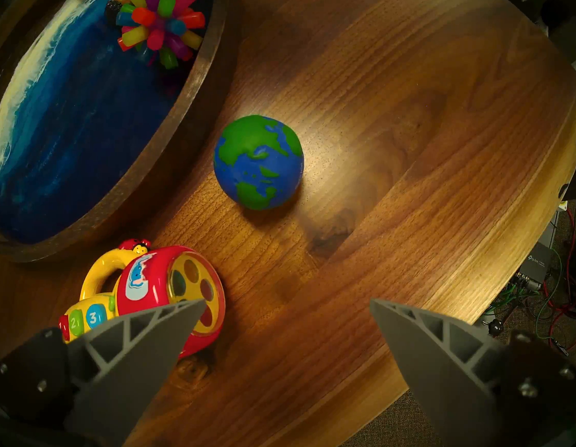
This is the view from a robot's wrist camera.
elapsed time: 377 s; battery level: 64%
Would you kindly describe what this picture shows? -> A gripper is held over a wooden table with a colourful toy, a ball patterned like the Earth, and a rimmed tray with a blue interior holding a spiky multicoloured object.
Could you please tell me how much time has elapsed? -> The elapsed time is 377 seconds.
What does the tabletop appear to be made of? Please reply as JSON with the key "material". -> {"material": "wood"}
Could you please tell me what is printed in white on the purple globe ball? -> The ball is blue and green, with no white print visible.
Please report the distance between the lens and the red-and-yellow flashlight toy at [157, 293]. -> Somewhere near 14 centimeters.
